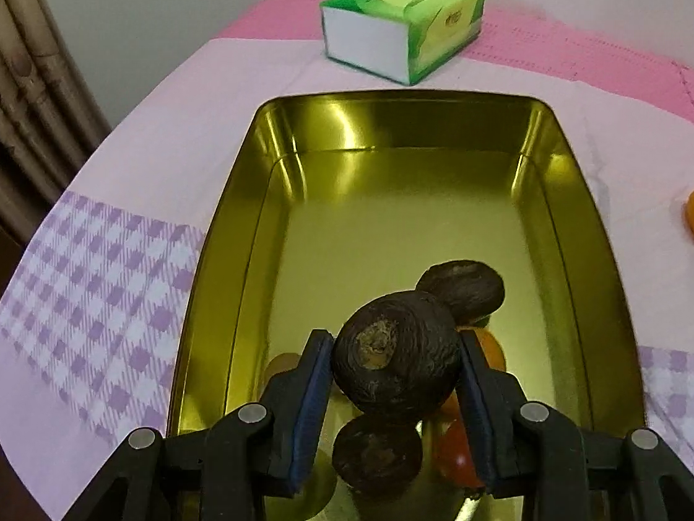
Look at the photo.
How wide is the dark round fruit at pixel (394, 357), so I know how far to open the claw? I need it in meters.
0.038 m
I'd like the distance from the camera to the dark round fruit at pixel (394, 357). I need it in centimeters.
9.9 cm
